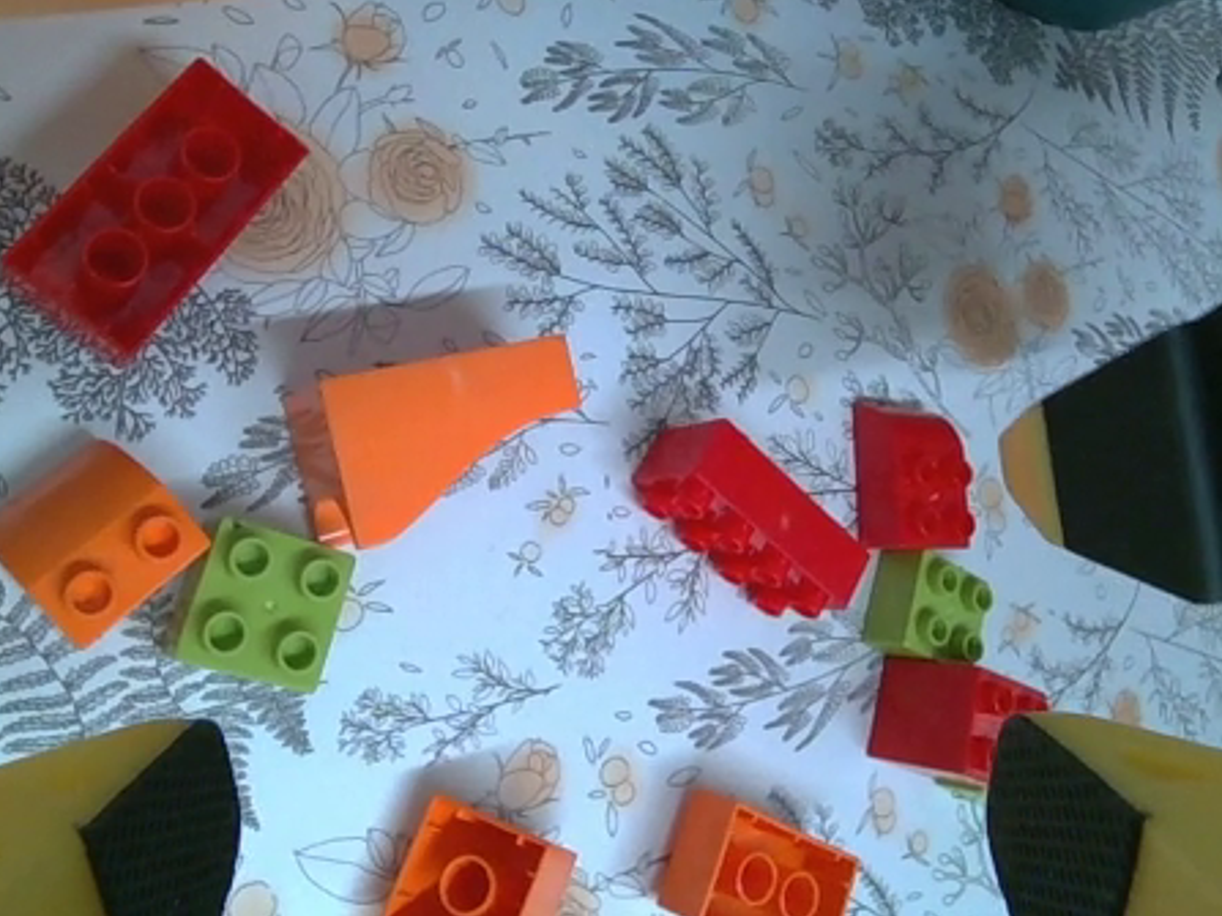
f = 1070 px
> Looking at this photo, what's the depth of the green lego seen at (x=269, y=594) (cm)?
23.0
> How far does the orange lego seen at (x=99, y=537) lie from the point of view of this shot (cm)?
20.6
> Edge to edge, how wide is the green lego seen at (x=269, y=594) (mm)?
31
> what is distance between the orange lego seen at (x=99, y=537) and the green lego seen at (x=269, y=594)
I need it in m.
0.039
